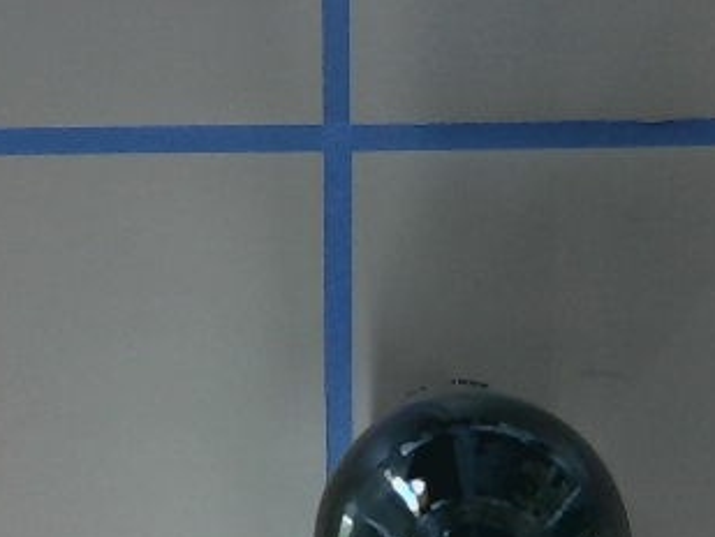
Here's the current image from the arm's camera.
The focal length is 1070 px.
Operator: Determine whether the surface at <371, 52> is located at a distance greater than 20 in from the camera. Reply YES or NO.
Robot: NO
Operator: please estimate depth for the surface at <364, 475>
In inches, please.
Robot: approximately 9.4 in
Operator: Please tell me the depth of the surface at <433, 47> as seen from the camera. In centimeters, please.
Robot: approximately 39.5 cm
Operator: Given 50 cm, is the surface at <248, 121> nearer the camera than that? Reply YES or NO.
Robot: YES
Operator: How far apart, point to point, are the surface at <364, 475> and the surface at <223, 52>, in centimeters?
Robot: approximately 20.9 cm
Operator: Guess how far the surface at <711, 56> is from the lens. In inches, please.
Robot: approximately 15.2 in
